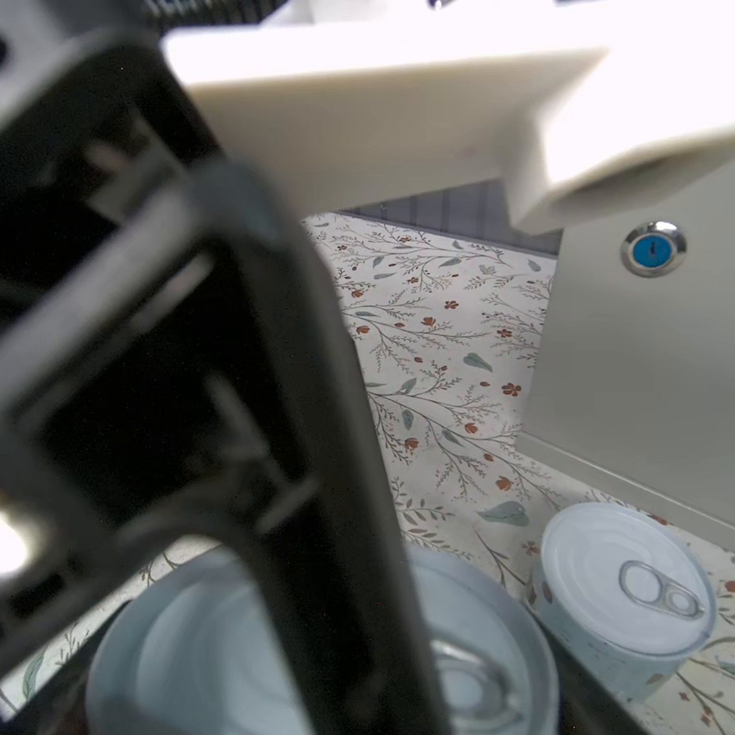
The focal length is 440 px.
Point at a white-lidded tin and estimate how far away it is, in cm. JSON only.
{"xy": [619, 592], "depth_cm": 21.1}
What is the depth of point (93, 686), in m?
0.071
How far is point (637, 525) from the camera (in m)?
0.232
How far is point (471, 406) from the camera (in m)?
0.391
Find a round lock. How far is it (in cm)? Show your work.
Pixel: (654, 246)
Endpoints: (646, 224), (661, 275)
Span in the image = sqrt((661 - 646)^2 + (275 - 224)^2) = 53 px
Physical span ≈ 2.5 cm
Depth = focal length * physical span / span in the image = 440 * 2.5 / 53 = 20.8 cm
